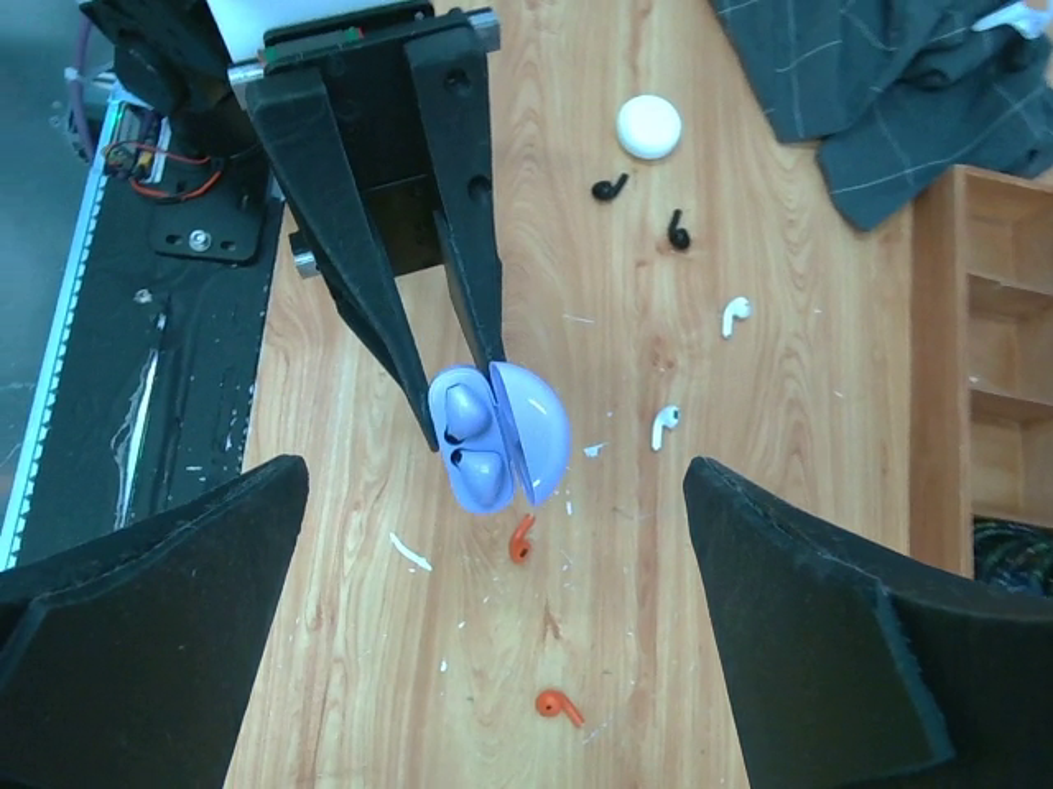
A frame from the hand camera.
For the lilac case seen at (505, 431), the width is 1.6 inches.
The lilac case seen at (505, 431) sits 8.0 inches from the camera.
Taking depth into account, the lilac case seen at (505, 431) and the orange earbud seen at (553, 702) are 10.2 inches apart.
